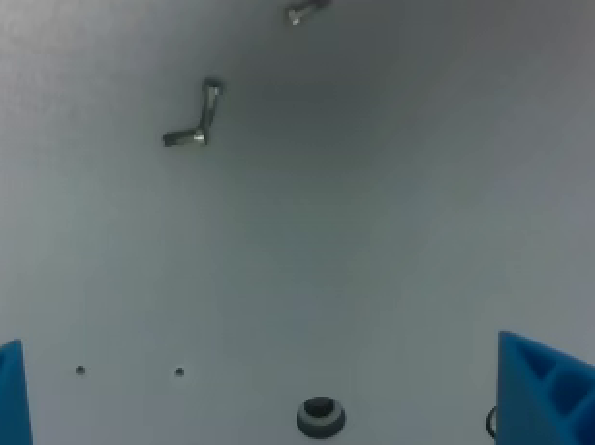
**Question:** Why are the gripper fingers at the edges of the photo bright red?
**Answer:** They aren't red; they're blue.

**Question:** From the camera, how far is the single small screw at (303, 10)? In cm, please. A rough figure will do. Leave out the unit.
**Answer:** 38

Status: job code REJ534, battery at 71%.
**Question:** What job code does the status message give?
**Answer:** The job code is REJ534.

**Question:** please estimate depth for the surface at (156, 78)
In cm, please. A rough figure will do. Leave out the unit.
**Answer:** 39

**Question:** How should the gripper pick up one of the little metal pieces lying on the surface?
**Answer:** Pinch it gently across its shaft.

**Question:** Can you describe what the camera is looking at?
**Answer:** The camera looks at a plain grey surface with a few small metal screw-like pieces towards the top. Near the bottom are two small dark dots, a round black and grey part, and part of a dark ring at the right. Blue gripper fingers show at the lower left and lower right.

